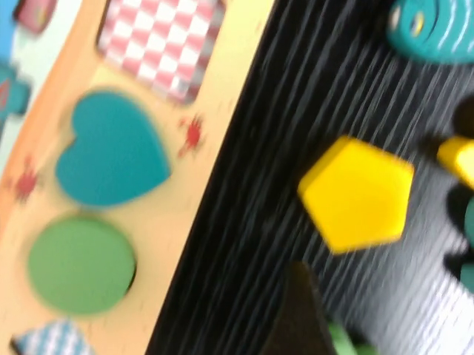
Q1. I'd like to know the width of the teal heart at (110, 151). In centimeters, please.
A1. 3.5 centimeters.

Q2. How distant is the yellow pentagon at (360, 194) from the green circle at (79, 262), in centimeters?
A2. 9.6 centimeters.

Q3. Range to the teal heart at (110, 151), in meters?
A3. 0.143 meters.

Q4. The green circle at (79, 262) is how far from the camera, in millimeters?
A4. 153 millimeters.

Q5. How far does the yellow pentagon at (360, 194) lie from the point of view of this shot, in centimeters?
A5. 14.2 centimeters.

